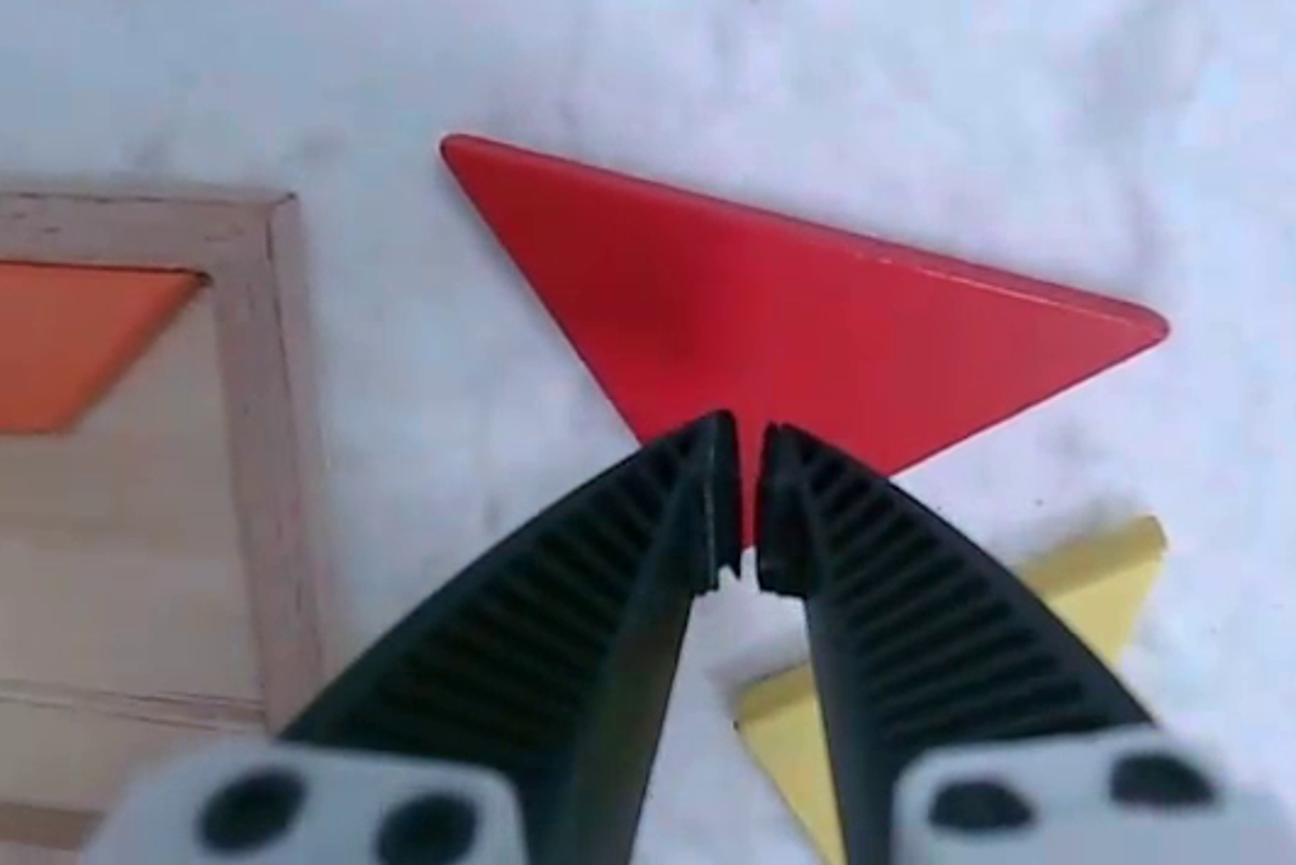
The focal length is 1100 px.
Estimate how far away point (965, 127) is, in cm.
13.8
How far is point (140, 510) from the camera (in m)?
0.165
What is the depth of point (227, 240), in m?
0.143
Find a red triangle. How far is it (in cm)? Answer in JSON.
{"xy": [797, 305], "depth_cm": 13.9}
